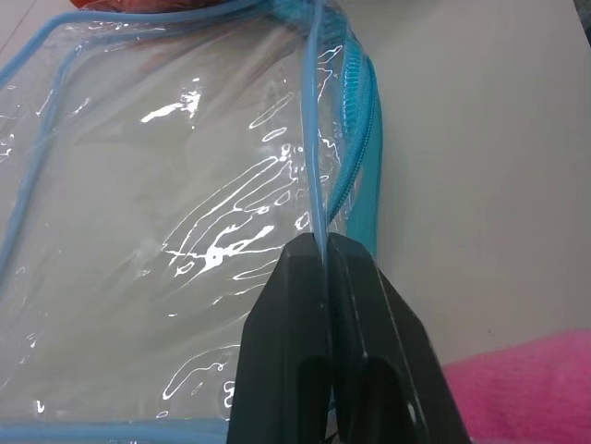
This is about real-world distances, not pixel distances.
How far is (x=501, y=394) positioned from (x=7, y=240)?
20.1 centimetres

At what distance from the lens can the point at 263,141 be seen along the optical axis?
0.485 feet

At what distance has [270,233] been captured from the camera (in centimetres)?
12.3

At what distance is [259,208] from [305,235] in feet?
0.150

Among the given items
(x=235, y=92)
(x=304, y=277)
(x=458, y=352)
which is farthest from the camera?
(x=235, y=92)

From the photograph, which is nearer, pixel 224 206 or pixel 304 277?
pixel 304 277

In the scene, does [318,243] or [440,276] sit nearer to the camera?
[318,243]

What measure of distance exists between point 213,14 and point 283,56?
0.055 meters

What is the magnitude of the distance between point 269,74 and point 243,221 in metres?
0.075

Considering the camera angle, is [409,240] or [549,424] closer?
[549,424]

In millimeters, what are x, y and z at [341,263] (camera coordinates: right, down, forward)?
(9, 8, 74)

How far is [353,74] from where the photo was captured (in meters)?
0.130

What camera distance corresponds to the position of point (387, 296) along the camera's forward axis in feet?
0.227

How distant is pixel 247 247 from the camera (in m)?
0.123

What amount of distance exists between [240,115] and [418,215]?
0.087 m

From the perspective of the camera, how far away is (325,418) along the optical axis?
63mm

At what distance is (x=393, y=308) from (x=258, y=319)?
25 millimetres

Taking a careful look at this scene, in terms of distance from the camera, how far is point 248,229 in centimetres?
12.6

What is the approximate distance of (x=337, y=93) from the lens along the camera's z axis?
0.426 ft

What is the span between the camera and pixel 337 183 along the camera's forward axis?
0.106 m

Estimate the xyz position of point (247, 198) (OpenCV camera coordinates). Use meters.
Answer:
(-0.018, -0.009, 0.134)

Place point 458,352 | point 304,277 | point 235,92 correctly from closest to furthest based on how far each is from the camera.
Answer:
point 304,277 < point 458,352 < point 235,92

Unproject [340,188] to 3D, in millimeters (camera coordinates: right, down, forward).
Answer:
(13, -10, 105)
